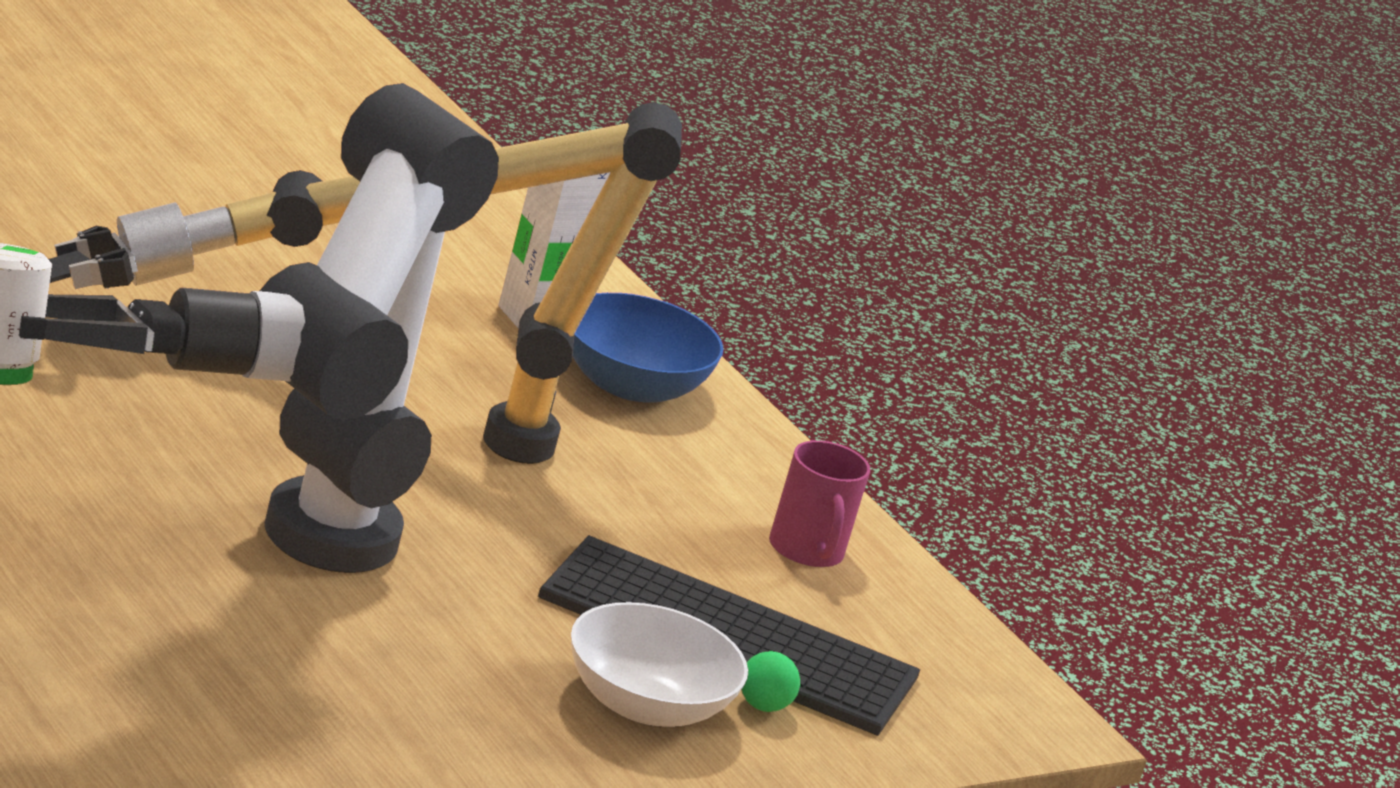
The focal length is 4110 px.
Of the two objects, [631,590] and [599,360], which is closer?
[631,590]

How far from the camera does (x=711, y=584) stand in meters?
4.05

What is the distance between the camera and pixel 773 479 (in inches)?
169.59

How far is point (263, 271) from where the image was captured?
4.44m

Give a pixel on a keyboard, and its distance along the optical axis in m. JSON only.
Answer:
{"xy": [752, 626], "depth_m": 3.994}

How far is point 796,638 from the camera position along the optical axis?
3994 mm

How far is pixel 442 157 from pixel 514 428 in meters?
0.53

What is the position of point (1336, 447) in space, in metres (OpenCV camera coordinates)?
(1.060, 0.089, 6.856)

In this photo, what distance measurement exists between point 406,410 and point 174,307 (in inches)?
14.65

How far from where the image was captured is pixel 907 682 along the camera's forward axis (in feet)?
13.05

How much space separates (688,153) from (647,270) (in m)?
0.51

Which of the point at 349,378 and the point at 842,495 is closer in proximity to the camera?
the point at 349,378

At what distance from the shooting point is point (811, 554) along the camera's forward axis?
4157 mm

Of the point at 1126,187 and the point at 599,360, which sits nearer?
the point at 599,360

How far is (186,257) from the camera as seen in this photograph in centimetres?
414.9

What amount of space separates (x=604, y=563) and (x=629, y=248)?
9.378 feet

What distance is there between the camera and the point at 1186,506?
257.03 inches

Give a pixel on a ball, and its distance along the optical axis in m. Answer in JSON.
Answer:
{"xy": [771, 682], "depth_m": 3.859}

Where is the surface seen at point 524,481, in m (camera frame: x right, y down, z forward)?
(-0.178, 0.089, 4.172)
